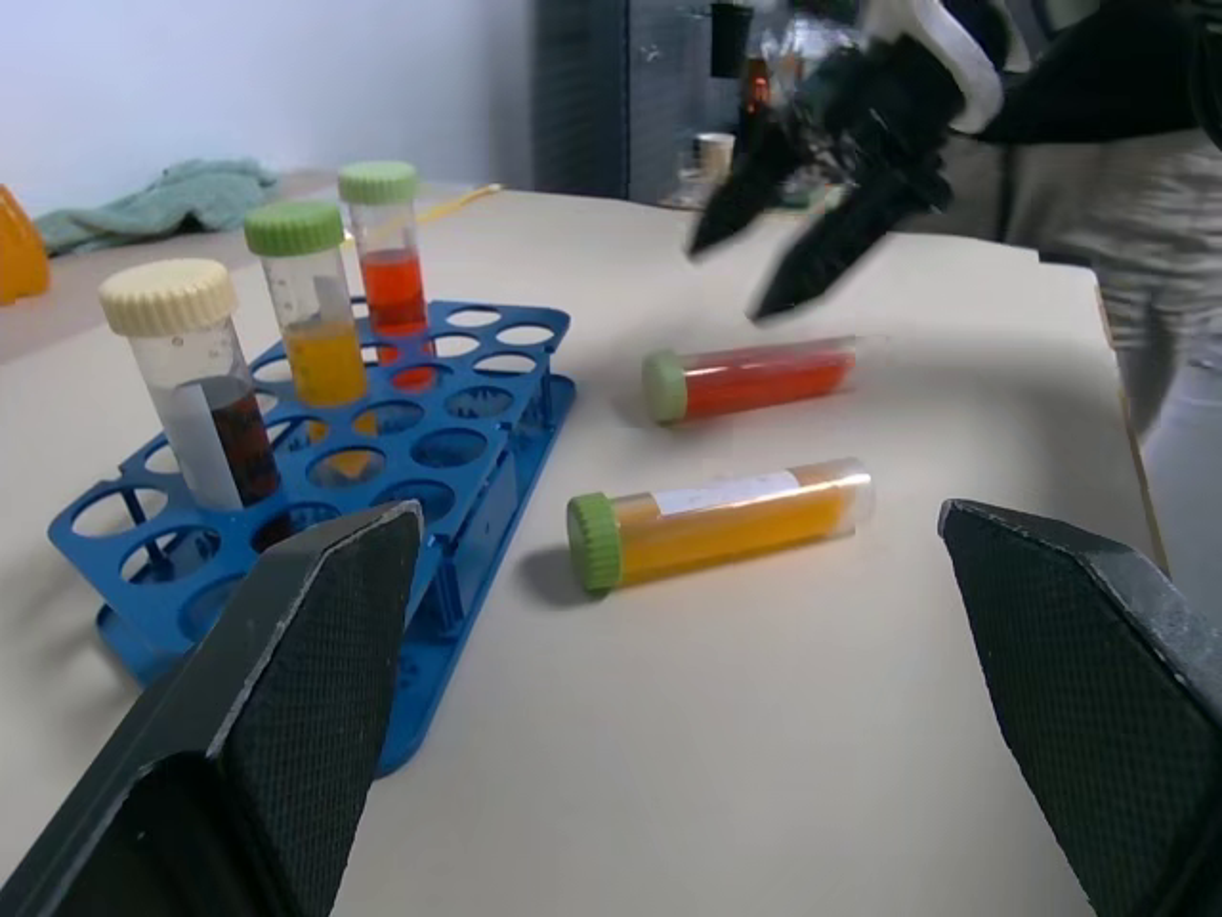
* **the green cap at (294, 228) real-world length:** 3.2 cm
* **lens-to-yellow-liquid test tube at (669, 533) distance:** 26.1 cm
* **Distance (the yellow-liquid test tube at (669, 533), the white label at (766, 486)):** 4.3 cm
